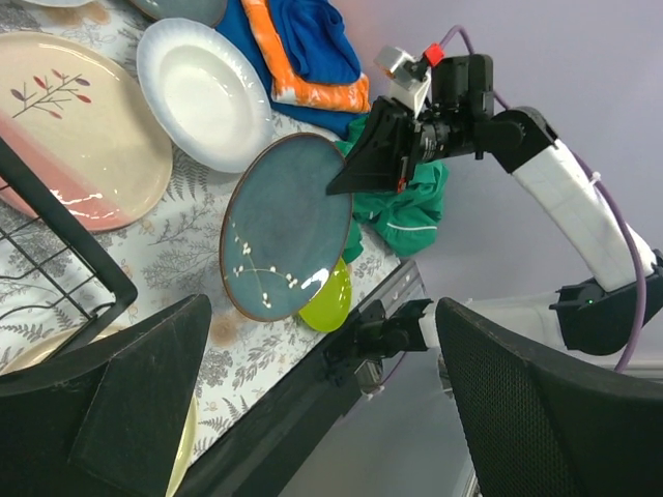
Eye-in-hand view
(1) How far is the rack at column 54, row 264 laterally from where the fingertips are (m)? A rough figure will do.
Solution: Approximately 0.26 m left.
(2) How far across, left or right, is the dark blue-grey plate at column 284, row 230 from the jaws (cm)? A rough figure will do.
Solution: For the dark blue-grey plate at column 284, row 230: 5 cm left.
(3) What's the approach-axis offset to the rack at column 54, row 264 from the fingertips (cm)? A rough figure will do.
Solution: Around 16 cm to go.
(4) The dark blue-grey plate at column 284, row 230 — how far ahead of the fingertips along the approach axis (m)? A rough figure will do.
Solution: About 0.24 m.
